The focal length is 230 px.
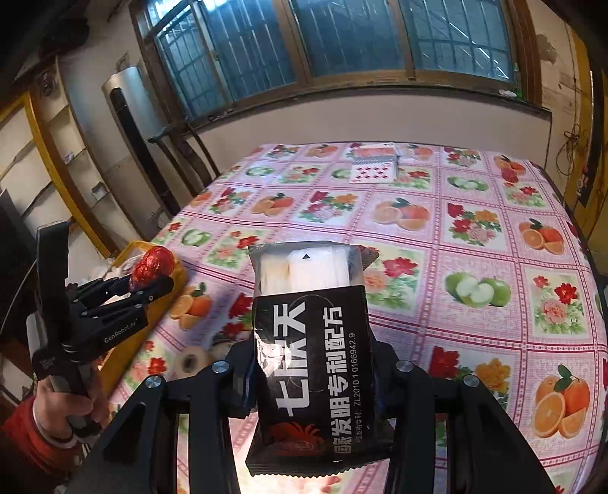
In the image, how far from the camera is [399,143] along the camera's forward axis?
518mm

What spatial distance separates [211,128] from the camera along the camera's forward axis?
153.9 centimetres

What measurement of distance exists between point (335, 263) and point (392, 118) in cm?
126.2

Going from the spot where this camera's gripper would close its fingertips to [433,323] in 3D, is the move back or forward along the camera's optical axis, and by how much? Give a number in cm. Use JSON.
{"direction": "forward", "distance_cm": 8.4}

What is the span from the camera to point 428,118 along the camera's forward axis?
924 mm

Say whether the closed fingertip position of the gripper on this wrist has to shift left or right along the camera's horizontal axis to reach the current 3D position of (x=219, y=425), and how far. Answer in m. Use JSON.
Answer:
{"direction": "left", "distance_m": 0.026}

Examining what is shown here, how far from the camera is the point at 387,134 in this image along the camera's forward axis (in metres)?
1.096

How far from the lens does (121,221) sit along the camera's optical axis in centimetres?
162.0

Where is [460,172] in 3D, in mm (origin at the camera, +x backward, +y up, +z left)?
(-387, 184, -311)

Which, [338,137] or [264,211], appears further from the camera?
[338,137]

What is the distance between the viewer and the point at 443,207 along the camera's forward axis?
1.080 ft

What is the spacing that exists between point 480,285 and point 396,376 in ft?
0.744

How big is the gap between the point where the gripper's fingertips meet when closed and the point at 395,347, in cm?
12.6

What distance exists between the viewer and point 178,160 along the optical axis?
112.6 cm

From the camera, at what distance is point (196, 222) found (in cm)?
48.3

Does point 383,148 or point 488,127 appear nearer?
point 383,148

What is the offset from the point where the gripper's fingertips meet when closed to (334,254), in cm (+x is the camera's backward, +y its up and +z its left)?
(2.2, 4.0, -1.0)

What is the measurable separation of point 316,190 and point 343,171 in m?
0.092

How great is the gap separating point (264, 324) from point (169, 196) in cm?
214.9

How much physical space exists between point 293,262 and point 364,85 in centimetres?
129.0

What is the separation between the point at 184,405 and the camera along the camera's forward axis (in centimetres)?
6.2

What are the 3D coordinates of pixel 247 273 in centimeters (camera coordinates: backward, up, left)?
(-33.3, -1.7, 9.2)

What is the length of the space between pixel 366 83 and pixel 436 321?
129.2cm

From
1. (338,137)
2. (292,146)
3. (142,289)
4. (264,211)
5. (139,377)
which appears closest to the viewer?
(142,289)

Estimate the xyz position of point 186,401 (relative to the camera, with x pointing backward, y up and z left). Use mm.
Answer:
(-62, -48, 43)

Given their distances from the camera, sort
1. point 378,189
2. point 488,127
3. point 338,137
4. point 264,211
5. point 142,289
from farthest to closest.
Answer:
point 338,137 → point 488,127 → point 264,211 → point 378,189 → point 142,289

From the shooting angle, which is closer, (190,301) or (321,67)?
(190,301)
